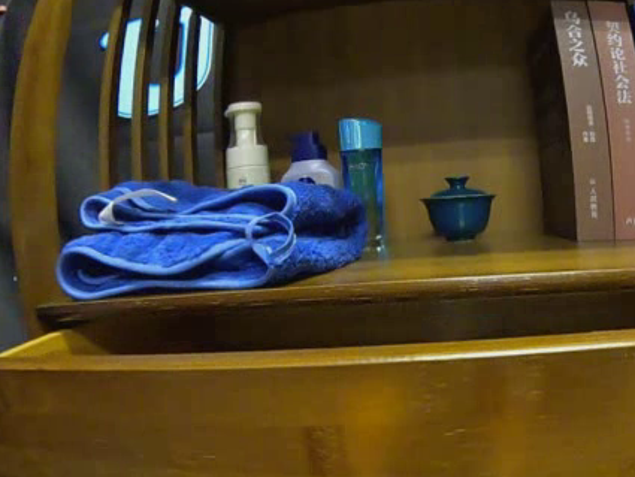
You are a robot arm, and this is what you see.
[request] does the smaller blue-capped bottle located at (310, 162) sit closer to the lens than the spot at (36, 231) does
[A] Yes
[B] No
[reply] B
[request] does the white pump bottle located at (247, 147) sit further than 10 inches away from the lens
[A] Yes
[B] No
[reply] A
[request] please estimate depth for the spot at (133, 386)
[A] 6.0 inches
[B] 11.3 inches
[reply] A
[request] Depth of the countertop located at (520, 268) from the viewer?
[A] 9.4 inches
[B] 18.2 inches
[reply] A
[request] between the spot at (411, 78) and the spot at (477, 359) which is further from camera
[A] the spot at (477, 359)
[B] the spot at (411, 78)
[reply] B
